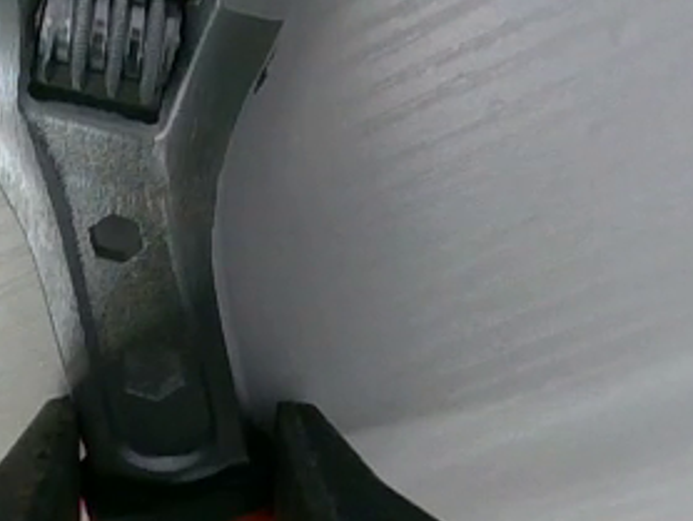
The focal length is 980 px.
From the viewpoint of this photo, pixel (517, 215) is 5 inches away.
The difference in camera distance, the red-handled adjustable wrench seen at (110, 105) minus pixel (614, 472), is -2 inches.
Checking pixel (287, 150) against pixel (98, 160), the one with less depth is pixel (98, 160).
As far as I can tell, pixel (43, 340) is 5 inches from the camera.
